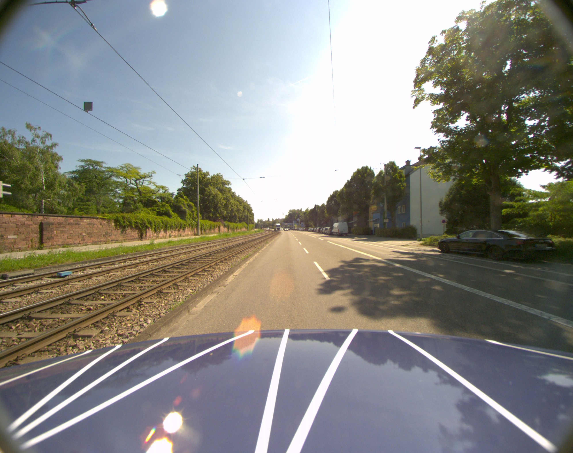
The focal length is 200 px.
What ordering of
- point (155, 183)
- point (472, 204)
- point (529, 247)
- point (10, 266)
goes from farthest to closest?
point (155, 183) > point (472, 204) > point (529, 247) > point (10, 266)

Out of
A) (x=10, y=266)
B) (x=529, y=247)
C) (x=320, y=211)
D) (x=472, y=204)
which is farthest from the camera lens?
(x=320, y=211)

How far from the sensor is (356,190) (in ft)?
124

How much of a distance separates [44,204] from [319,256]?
34704 mm

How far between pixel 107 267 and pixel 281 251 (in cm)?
889

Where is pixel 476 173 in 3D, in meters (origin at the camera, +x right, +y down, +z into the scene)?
(12.39, -3.61, 13.20)

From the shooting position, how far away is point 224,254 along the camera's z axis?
13006 mm

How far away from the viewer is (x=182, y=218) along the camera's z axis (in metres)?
28.3

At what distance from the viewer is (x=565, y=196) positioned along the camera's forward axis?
38.7 ft

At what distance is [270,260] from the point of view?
32.9 ft

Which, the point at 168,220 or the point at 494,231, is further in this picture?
the point at 168,220

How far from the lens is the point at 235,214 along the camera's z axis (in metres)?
69.5

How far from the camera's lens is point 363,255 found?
11.2 m

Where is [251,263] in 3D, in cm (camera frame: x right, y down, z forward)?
(-169, 164, 953)

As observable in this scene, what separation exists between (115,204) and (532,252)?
57888 mm

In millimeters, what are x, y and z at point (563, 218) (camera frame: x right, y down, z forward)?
(16993, -636, 12389)

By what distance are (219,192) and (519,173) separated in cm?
4931

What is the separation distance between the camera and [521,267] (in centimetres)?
849

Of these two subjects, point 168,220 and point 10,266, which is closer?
point 10,266

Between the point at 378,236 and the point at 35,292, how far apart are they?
33.8m

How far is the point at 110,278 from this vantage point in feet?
23.0

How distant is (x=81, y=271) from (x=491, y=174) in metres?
22.0

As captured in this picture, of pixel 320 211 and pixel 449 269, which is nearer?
pixel 449 269
